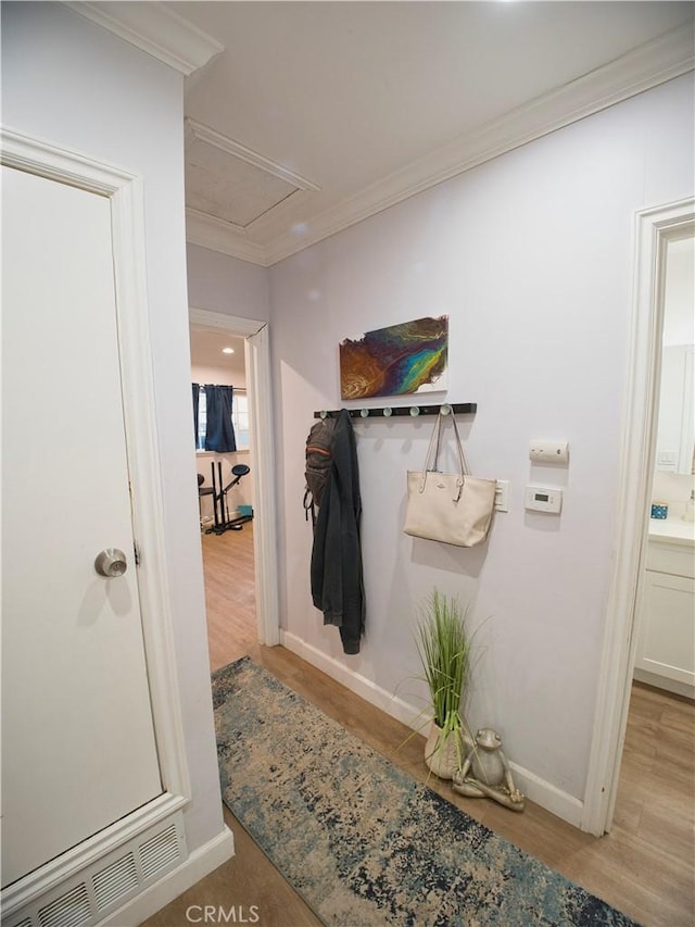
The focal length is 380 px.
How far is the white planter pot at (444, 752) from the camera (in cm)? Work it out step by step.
Endpoints: (444, 729), (444, 780)
Actual size ≈ 21.7 cm
Apparent size = 780 − 729 = 51 px
Distance from the camera = focal length × actual size / apparent size = 380 × 21.7 / 51 = 161.7 cm
